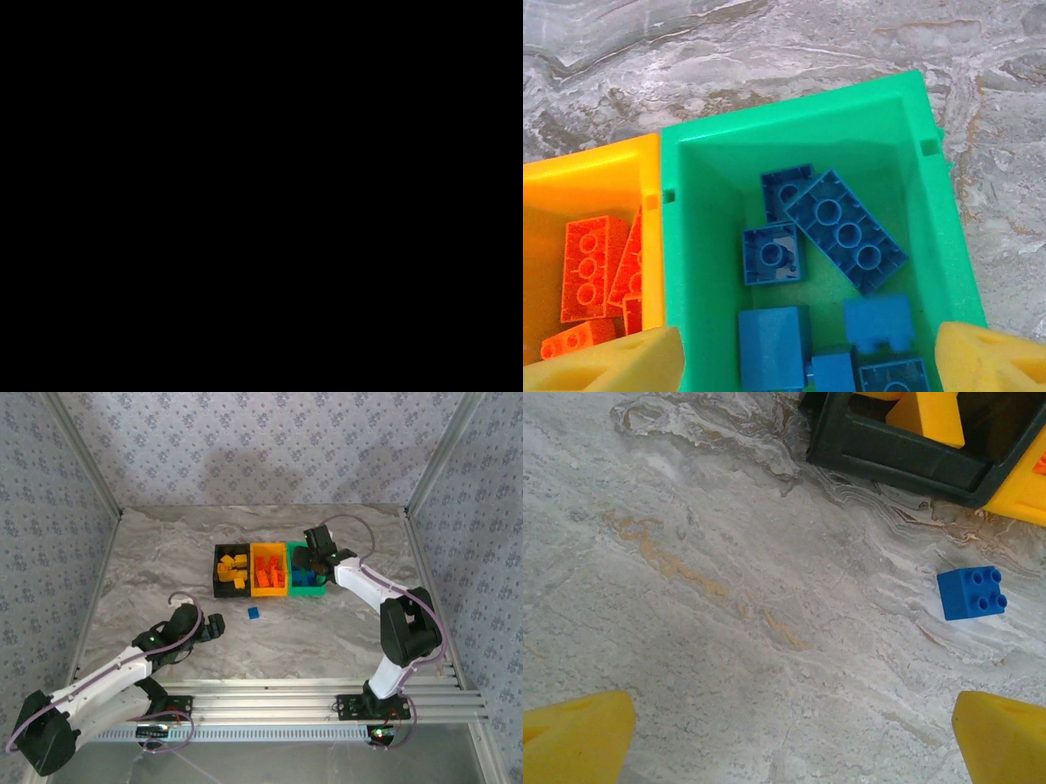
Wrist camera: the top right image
How far left/right must the TCP travel to sit in line with the green bin at (787,132)? Give it in millimetres. No need to be exact. Say it as you would aloud. Left: nine millimetres
How far away from the viewer does the green bin at (787,132) sit? Give it in millimetres. No need to be exact. Say it as you would aloud. One hundred fifty-nine millimetres
From what the wrist cam shows, up or down to be dead-on the green bin at (787,132)? Up
